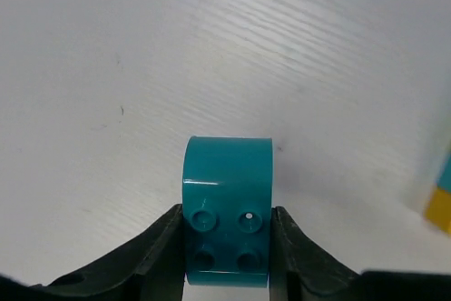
How far away does the cyan lego near column 228, row 172 sit from the point where this was shot? A rough figure will do.
Answer: 5 inches
Before the grasp: does the cyan lego near column 228, row 172 fit within a 2 inches grip aperture?
Answer: Yep
What length does the cyan lego near column 228, row 172 have? A rough figure will do.
Answer: 2 inches
